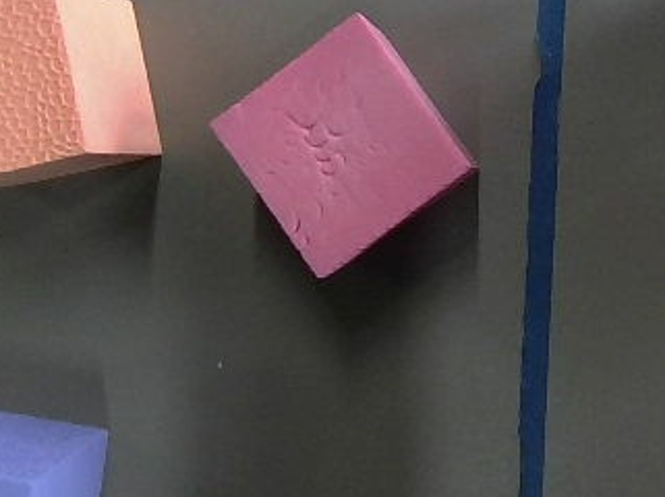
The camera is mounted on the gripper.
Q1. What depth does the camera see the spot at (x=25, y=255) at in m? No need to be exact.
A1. 0.39 metres.

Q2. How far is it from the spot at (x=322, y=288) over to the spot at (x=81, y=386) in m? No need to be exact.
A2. 0.10 metres.

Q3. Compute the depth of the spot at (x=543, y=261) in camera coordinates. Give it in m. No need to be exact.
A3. 0.35 metres.

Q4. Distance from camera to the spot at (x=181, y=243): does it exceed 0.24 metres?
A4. Yes.

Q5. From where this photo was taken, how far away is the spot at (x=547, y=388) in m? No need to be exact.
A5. 0.36 metres.

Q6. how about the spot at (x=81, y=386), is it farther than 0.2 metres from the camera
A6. Yes.

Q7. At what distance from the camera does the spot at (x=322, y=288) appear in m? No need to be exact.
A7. 0.37 metres.

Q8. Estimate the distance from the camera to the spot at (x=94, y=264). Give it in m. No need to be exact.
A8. 0.39 metres.

